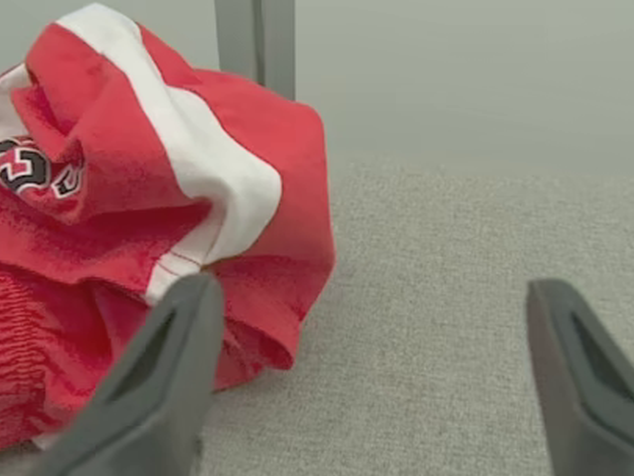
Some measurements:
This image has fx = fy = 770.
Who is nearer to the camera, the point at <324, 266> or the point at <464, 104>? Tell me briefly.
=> Looks like the point at <324, 266>.
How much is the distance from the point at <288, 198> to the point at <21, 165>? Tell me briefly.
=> roughly 0.079 m
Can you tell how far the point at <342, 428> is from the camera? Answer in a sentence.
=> It's about 0.264 m away.
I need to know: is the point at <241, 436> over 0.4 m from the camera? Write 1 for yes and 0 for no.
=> 0
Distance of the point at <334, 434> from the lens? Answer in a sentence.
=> It's about 0.262 m away.
